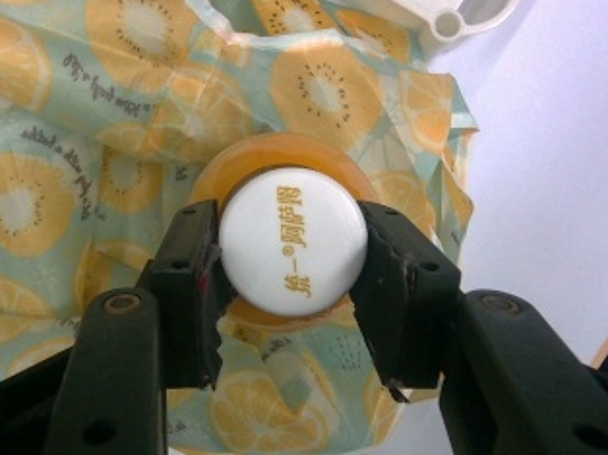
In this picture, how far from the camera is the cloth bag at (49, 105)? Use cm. 16.5 centimeters
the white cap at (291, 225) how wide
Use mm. 32 millimeters
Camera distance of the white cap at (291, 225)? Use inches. 3.6 inches
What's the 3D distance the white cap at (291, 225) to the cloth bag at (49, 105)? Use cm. 12.3 centimeters
